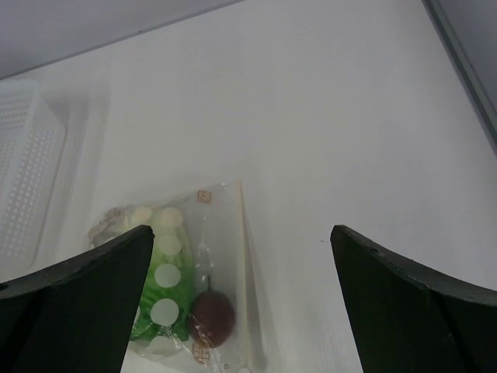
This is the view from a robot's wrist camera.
Width-wise, the dark red round fruit comes in at 5.4 centimetres.
By my estimate, the bag is 34.0 centimetres from the camera.
By my estimate, the dark red round fruit is 34.5 centimetres from the camera.
